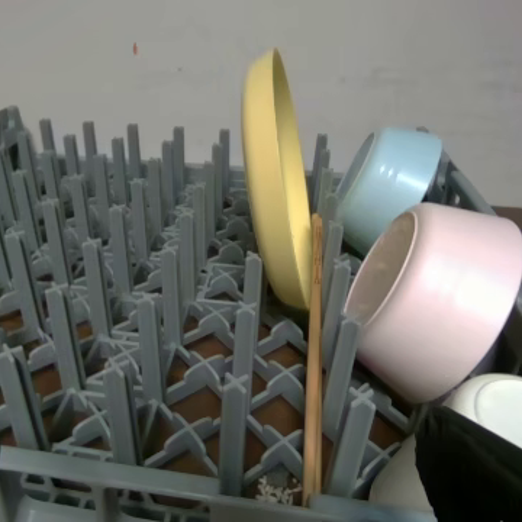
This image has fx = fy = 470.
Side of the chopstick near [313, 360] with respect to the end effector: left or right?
right
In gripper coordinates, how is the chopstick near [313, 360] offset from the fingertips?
Right 6.2cm; down 10.2cm; forward 15.3cm.
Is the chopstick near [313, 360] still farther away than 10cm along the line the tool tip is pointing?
Yep.
